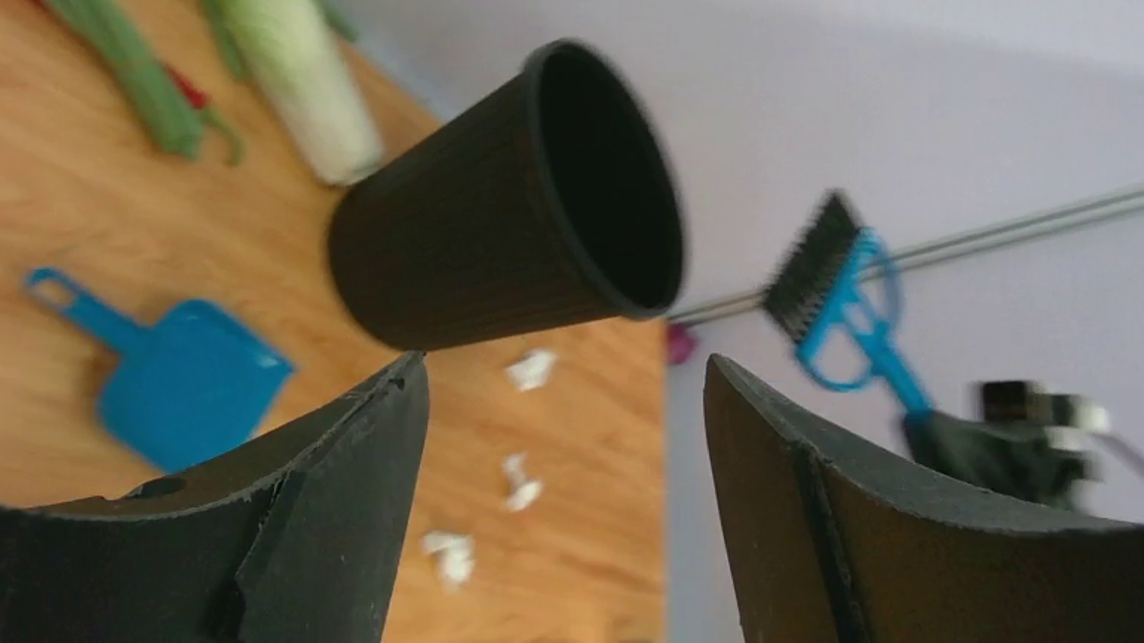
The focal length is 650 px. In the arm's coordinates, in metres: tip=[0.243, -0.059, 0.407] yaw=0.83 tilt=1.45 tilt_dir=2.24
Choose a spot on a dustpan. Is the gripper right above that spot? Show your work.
Dustpan: pixel (188, 377)
Spot straight below the gripper: (3, 513)
Offset right in the picture ≈ 0.075 m
Offset up in the picture ≈ 0.105 m
Picture right, in the arm's axes = (cos(yaw), sin(yaw)) = (cos(0.83), sin(0.83)) = (0.675, 0.738)
Picture up, in the arm's axes = (-sin(yaw), cos(yaw)) = (-0.738, 0.675)
Move = offset right · picture right + offset up · picture up = 0.075 · (0.675, 0.738) + 0.105 · (-0.738, 0.675) = (-0.027, 0.126) m
Goal = tip + move = (0.243, -0.059) + (-0.027, 0.126) = (0.216, 0.067) m
Distance to move = √((-0.027)² + 0.126²) = 0.129 m
Lined up (within 0.02 m)? 0.129 ≥ 0.02, so no
